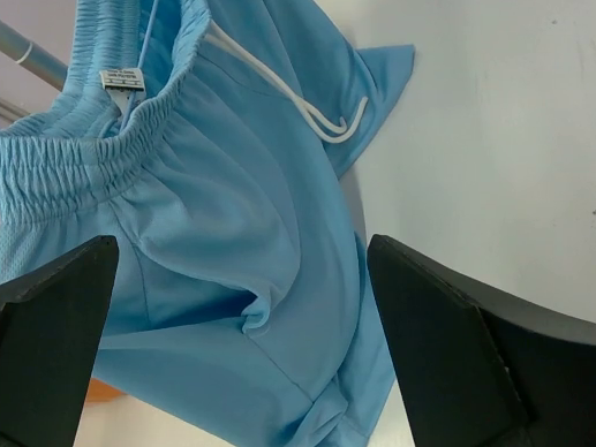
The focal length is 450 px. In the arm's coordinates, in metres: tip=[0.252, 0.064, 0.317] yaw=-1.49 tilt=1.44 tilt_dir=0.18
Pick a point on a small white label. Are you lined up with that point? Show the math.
Small white label: pixel (120, 78)
Where the gripper would land, going straight down: (473, 366)
Offset right in the image ≈ -0.109 m
Offset up in the image ≈ 0.150 m
Image right, in the arm's axes = (cos(yaw), sin(yaw)) = (cos(-1.49), sin(-1.49)) = (0.081, -0.997)
Image up, in the arm's axes = (-sin(yaw), cos(yaw)) = (0.997, 0.081)
Move = offset right × image right + offset up × image up = -0.109 × (0.081, -0.997) + 0.150 × (0.997, 0.081) = (0.141, 0.121) m
New position = tip + move = (0.252, 0.064) + (0.141, 0.121) = (0.393, 0.185) m
Distance to move = √(0.141² + 0.121²) = 0.186 m
Lined up (within 0.02 m)? 0.186 ≥ 0.02, so no
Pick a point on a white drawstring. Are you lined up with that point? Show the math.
White drawstring: pixel (299, 101)
Where the gripper would land, going straight down: (473, 366)
Offset right in the image ≈ -0.070 m
Offset up in the image ≈ 0.226 m
Image right, in the arm's axes = (cos(yaw), sin(yaw)) = (cos(-1.49), sin(-1.49)) = (0.081, -0.997)
Image up, in the arm's axes = (-sin(yaw), cos(yaw)) = (0.997, 0.081)
Move = offset right × image right + offset up × image up = -0.070 × (0.081, -0.997) + 0.226 × (0.997, 0.081) = (0.220, 0.088) m
New position = tip + move = (0.252, 0.064) + (0.220, 0.088) = (0.472, 0.152) m
Distance to move = √(0.220² + 0.088²) = 0.237 m
Lined up (within 0.02 m)? 0.237 ≥ 0.02, so no
